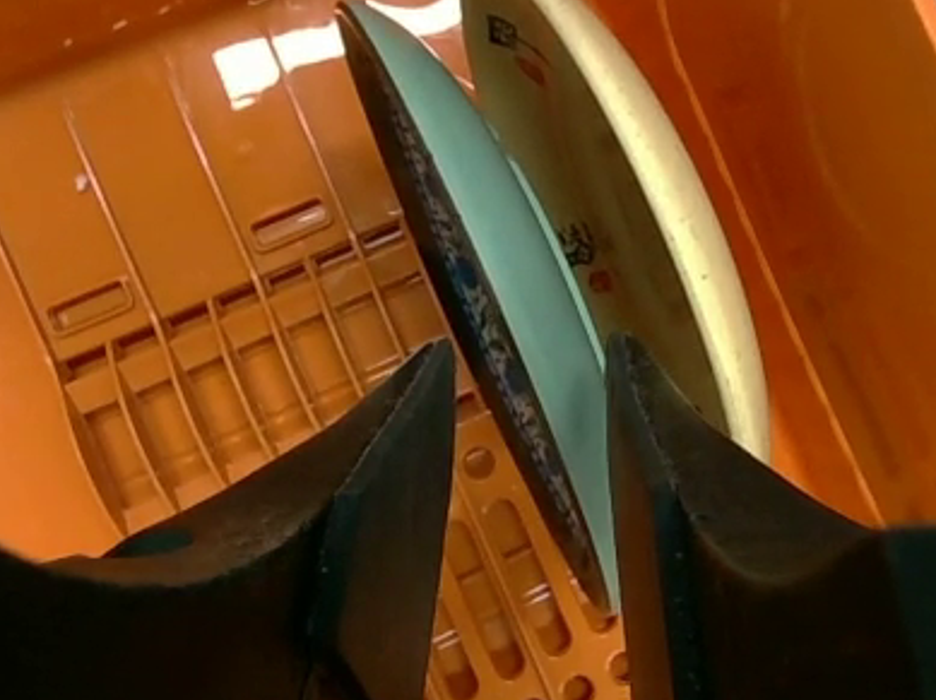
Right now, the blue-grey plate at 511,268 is 15 millimeters from the gripper tips.
